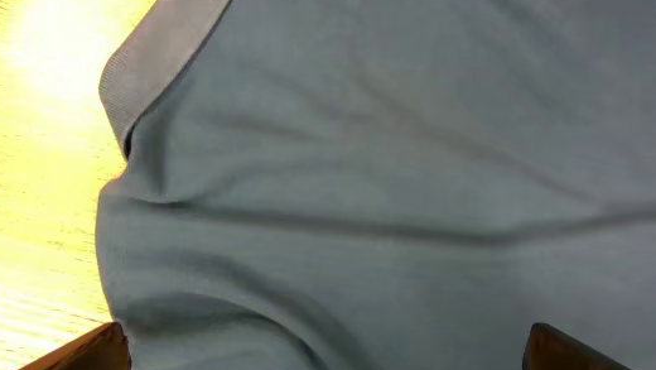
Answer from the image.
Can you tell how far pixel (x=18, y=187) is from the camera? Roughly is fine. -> Approx. 231 millimeters.
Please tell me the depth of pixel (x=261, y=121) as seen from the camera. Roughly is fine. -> Approx. 252 millimeters.
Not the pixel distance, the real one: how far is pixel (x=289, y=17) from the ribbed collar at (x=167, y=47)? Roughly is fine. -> Approx. 75 millimeters.
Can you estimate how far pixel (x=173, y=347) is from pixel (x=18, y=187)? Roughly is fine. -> Approx. 129 millimeters.
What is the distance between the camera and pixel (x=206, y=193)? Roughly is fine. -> Approx. 248 millimeters.
